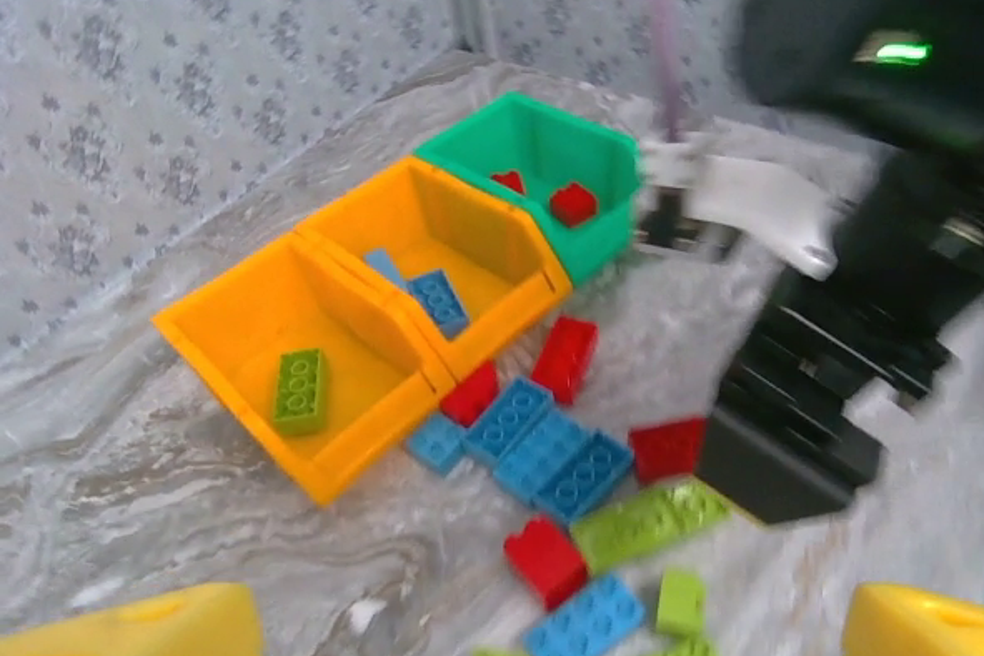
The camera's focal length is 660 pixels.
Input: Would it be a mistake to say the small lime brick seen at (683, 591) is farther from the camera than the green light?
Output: No.
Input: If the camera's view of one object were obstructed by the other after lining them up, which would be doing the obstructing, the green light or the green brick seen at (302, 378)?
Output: The green light.
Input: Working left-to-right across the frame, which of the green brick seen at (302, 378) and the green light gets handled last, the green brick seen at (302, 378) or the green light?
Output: The green light.
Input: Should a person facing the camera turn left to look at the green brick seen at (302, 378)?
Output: No.
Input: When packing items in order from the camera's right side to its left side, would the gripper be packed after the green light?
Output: Yes.
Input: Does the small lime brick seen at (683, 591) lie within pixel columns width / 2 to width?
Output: Yes.
